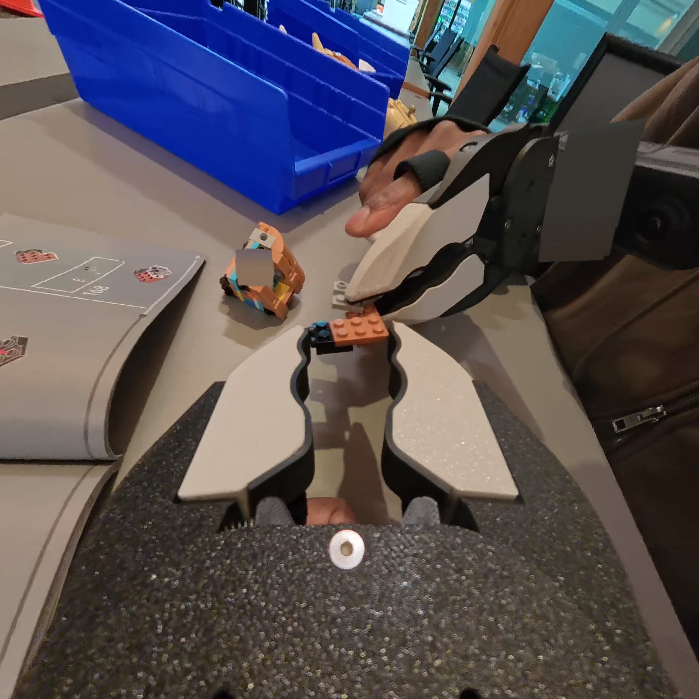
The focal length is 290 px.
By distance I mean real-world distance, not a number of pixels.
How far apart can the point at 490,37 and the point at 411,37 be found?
176.57 inches

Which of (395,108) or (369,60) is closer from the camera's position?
(395,108)

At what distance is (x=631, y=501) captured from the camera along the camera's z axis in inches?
8.44

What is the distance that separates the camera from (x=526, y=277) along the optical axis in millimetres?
392

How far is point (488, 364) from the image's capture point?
0.261 m

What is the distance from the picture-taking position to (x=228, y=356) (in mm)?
190

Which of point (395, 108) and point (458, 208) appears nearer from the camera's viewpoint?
point (458, 208)

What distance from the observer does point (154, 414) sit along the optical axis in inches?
6.13

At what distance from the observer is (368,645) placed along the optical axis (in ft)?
0.131

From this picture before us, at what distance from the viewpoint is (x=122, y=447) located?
14.2 cm

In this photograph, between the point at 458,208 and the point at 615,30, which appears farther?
the point at 615,30

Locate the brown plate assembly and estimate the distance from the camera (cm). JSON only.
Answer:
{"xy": [357, 331], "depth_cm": 13.0}

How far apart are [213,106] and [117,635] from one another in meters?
0.337

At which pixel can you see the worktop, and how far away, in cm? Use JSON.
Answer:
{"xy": [113, 181], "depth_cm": 26.2}

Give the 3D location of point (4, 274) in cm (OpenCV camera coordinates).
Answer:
(-17.8, -3.9, 15.2)

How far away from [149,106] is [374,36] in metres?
0.753

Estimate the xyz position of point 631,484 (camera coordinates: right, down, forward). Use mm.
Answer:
(208, 99, 217)

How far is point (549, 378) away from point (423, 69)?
4.667 m

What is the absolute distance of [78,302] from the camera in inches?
5.80
